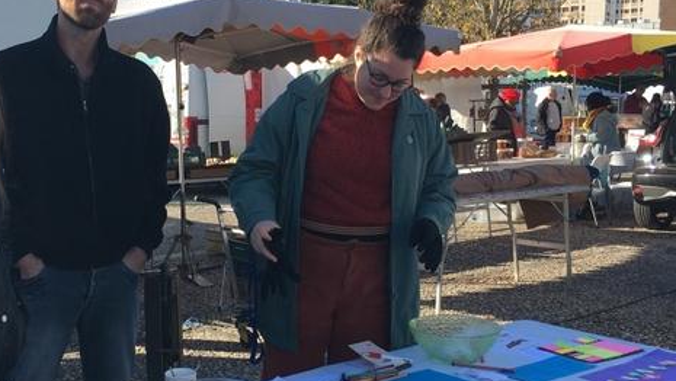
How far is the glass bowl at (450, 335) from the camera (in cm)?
238.5
